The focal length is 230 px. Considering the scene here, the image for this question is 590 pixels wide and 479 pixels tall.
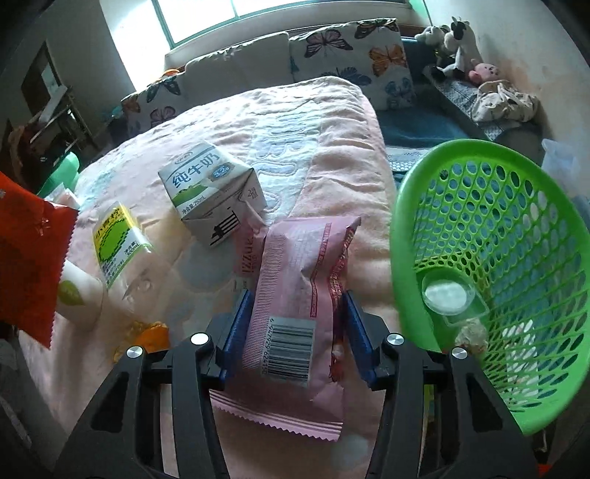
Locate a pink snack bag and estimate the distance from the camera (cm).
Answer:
(298, 306), 10.2 cm

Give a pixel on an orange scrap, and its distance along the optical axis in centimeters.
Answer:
[147,332], 11.7 centimeters

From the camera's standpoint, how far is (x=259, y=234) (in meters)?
0.135

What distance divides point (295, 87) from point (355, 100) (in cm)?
16.3

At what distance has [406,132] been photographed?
0.742 m

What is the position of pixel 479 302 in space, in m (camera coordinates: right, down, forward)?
(0.299, 0.106, 0.271)

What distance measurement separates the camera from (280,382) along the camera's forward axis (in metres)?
0.085

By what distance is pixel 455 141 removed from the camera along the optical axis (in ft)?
0.551

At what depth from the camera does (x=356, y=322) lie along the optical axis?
0.295ft

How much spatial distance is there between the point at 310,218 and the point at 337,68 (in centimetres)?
101.3

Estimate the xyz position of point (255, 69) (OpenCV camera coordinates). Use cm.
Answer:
(-19.3, -78.9, 84.2)

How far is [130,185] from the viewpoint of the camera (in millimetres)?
300

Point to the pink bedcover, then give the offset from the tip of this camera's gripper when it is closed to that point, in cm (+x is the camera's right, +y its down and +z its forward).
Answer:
(313,128), offset (2.0, -17.0, 12.6)

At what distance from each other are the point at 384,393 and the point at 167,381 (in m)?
0.100

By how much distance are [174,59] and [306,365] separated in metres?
2.313

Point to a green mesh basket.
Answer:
(490,220)

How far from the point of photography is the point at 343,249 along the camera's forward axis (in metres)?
0.120

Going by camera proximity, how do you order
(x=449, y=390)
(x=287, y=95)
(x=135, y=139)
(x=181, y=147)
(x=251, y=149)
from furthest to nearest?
(x=135, y=139) > (x=287, y=95) > (x=181, y=147) > (x=251, y=149) > (x=449, y=390)

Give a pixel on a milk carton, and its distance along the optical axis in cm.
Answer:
(210, 191), 15.1 cm

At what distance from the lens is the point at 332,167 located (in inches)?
7.92

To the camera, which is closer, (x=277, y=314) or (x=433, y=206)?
(x=277, y=314)

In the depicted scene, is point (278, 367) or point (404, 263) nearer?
point (278, 367)
